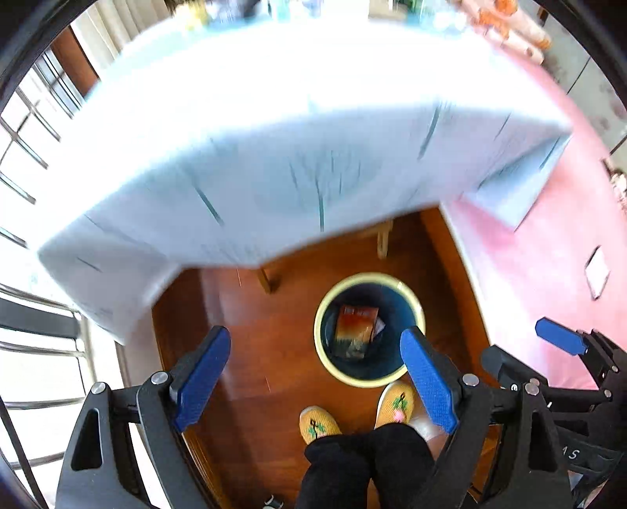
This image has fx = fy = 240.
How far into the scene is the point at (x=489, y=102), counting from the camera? That's 12.6 cm.
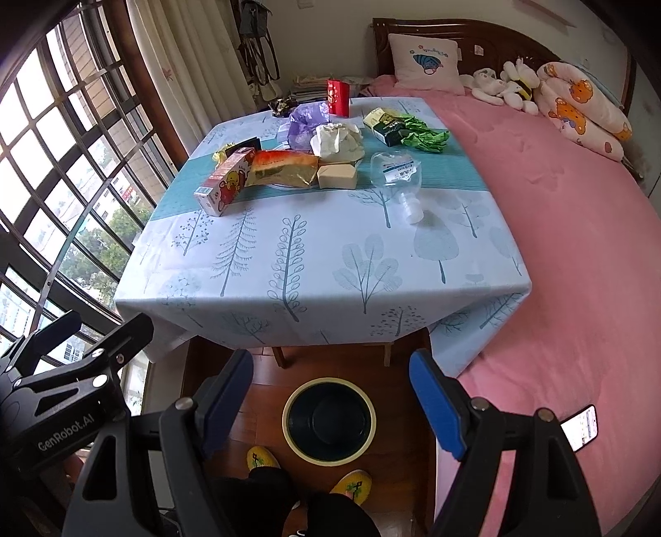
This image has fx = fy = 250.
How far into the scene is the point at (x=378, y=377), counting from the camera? That's 83.4 cm.
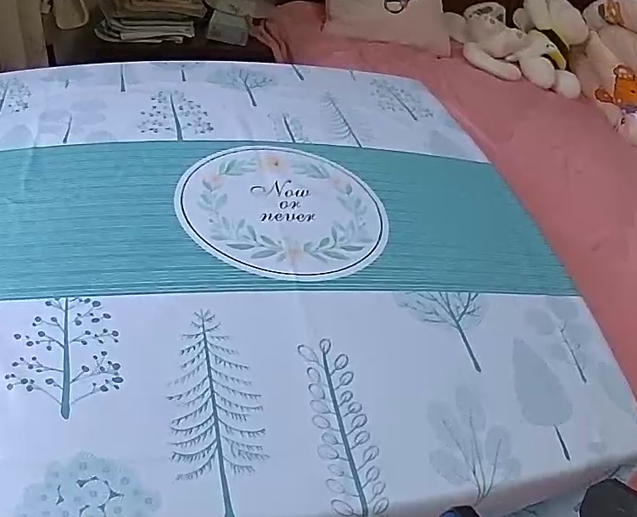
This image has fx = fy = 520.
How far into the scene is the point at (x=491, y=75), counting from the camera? That's 139.4 cm.
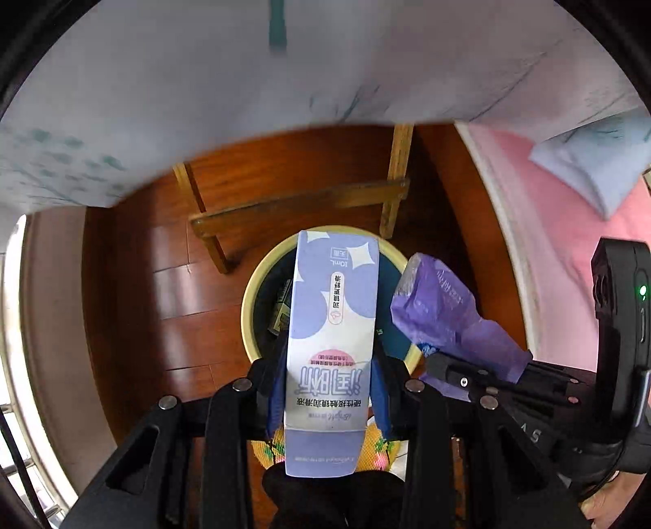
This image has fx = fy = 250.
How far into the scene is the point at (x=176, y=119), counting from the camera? That's 6.3 cm.
